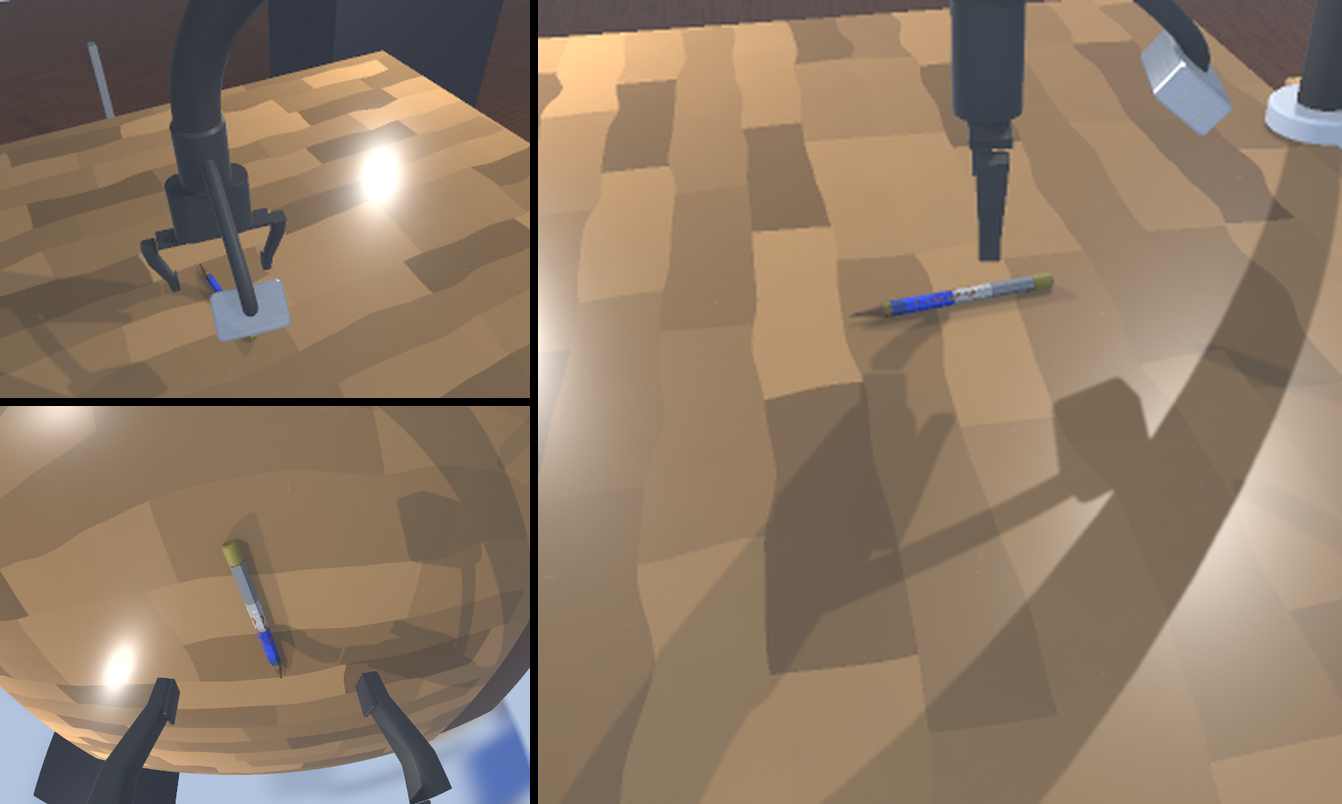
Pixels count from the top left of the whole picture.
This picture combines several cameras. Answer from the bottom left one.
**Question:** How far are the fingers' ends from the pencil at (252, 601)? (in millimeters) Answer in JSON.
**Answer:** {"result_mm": 61}

